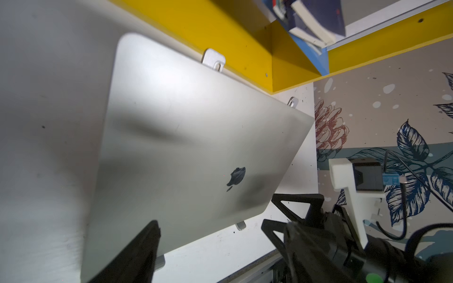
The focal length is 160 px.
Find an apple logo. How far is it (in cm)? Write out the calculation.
Location: (238, 174)
Edge pixels: (227, 185), (245, 168)
Size in pixels = √((245 − 227)² + (185 − 168)²) = 25 px
Physical size ≈ 3.2 cm
Depth = focal length × physical size / size in pixels = 160 × 3.2 / 25 = 20.5 cm
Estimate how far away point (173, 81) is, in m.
0.11
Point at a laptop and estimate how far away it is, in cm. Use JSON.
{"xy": [202, 140], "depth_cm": 14.8}
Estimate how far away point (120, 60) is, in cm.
8.7
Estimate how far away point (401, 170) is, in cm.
53.3
